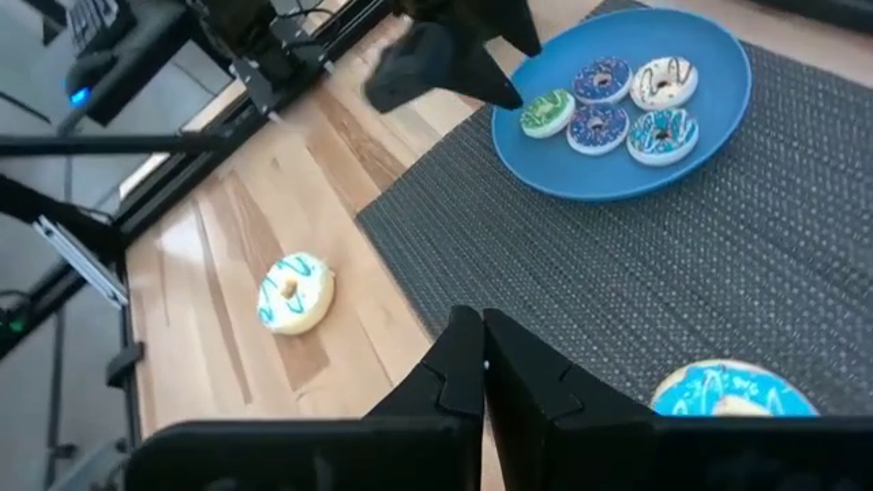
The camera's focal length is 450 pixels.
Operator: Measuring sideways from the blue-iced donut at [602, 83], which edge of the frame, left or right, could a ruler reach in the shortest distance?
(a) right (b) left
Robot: (a)
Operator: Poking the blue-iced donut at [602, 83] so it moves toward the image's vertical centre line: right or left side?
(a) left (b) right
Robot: (b)
